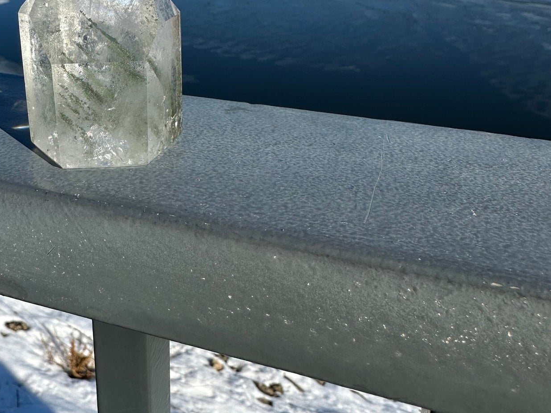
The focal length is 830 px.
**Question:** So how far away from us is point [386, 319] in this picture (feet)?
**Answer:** 12.1 feet

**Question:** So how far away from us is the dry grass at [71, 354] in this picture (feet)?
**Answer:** 13.1 feet

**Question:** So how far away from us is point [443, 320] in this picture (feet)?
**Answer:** 12.1 feet

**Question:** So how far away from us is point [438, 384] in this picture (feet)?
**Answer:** 12.1 feet

